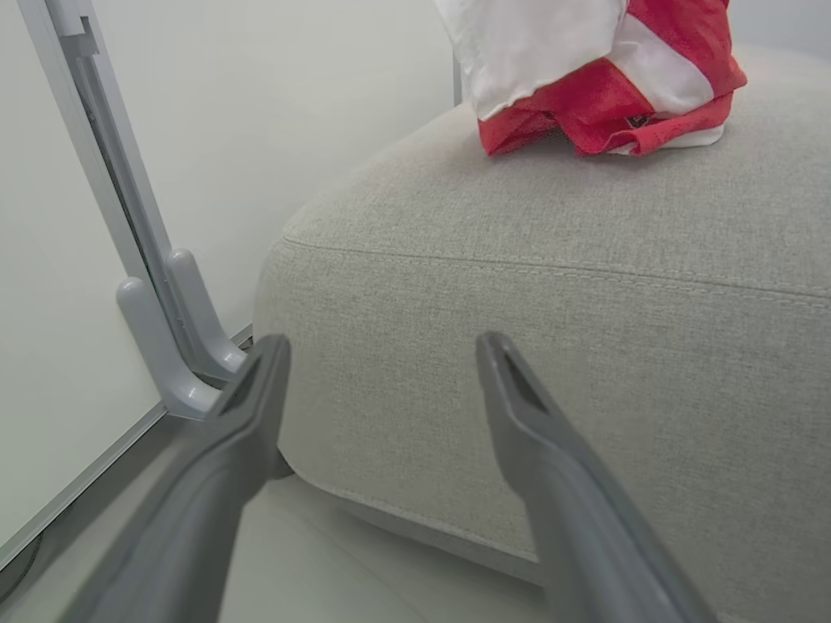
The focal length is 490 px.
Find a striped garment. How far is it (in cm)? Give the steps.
Position in the image: (606, 67)
Endpoints: (458, 61), (736, 61)
Apparent size = 736 - 458 = 278 px
Actual size ≈ 17.4 cm
Distance = focal length × actual size / apparent size = 490 × 17.4 / 278 = 30.7 cm
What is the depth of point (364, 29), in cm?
94.7
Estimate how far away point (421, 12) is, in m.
1.159
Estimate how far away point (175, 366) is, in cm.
62.9
